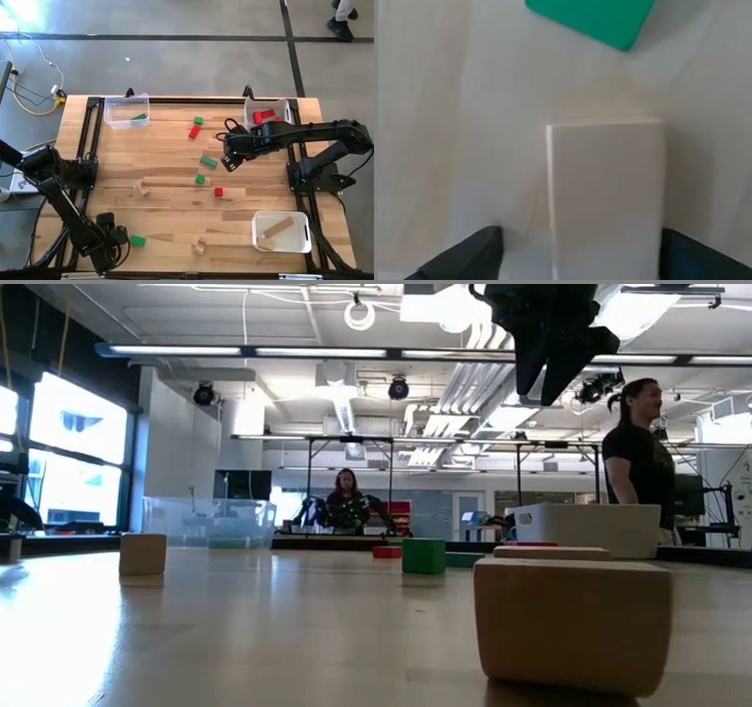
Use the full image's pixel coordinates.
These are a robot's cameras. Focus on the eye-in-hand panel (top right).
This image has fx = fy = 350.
Prompt: The green block at (594, 12) — how much sideways and how much up or down to line up in millimeters? Number only. Count left and up as positive.
Response: -1, 66

Prompt: Looking at the wrist camera feed, what's the up/down separation between the plain light-wood block at (605, 221) and the gripper's pointing line in millimeters? Number only. Count up as positive.
Response: 14

Prompt: Q: lateral offset of the plain light-wood block at (605, 221) from the end effector's fingertips. (in millimeters) Number only. Positive means left.
Response: -5

